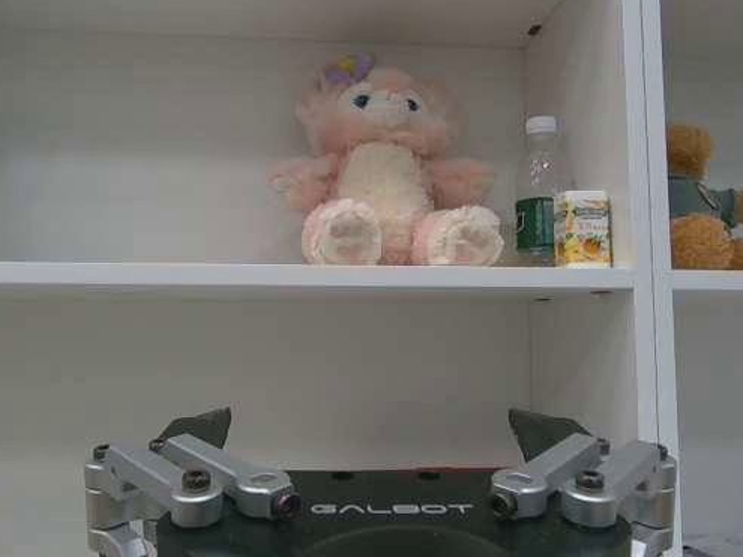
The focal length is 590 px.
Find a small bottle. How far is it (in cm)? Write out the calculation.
Location: (541, 179)
Endpoints: (517, 190), (562, 190)
Span in pixels = 562 − 517 = 45 px
Physical span ≈ 4.7 cm
Depth = focal length × physical span ÷ span in pixels = 590 × 4.7 ÷ 45 = 61.6 cm
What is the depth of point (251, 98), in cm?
75.5
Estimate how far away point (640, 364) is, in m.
0.53
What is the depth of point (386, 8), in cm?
69.1
